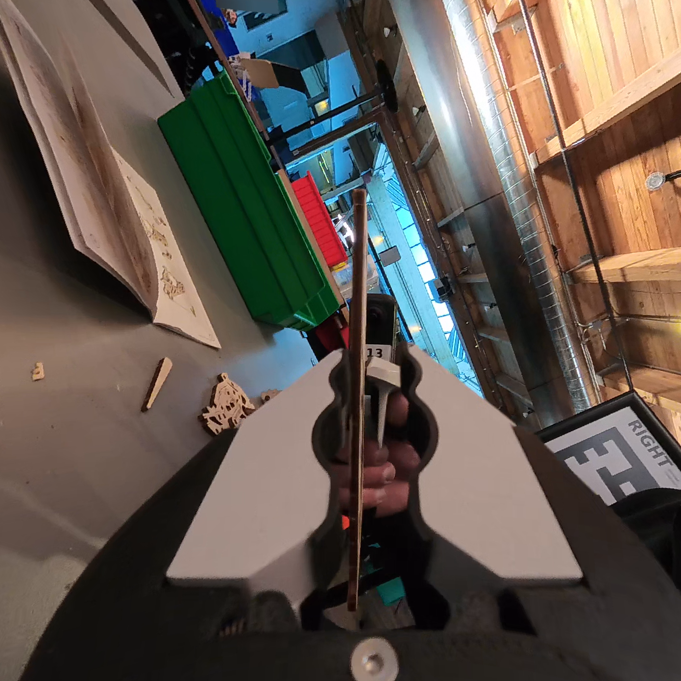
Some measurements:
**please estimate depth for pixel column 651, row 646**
0.045m

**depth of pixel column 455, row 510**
0.068m

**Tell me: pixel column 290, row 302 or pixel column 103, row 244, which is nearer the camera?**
pixel column 103, row 244

